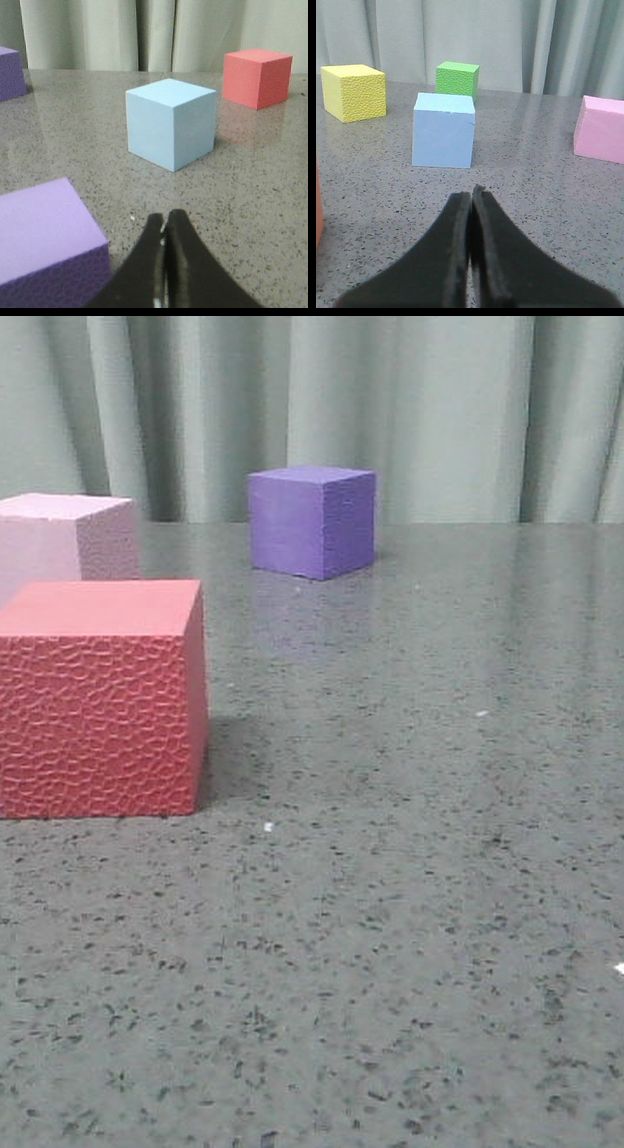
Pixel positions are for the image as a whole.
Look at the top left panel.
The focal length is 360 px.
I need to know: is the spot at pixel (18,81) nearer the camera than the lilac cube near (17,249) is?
no
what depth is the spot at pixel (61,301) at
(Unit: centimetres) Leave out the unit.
15.3
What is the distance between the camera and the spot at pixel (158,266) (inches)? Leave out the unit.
3.3
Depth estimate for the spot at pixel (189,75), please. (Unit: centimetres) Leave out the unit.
59.8
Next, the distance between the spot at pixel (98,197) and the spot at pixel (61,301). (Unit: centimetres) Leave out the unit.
13.9
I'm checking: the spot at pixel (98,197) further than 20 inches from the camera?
no
